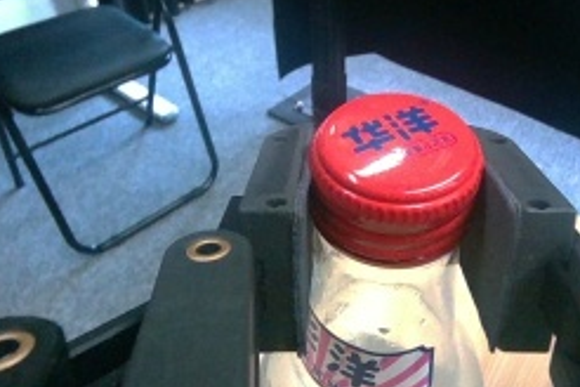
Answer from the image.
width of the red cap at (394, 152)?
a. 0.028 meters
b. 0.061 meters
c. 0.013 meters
a

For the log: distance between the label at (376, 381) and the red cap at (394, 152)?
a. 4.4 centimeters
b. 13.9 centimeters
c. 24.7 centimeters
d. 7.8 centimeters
a

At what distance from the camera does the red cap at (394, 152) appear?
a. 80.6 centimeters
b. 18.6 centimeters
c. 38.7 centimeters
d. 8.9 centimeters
d

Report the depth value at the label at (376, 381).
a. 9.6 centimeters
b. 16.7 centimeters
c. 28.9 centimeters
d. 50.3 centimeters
a

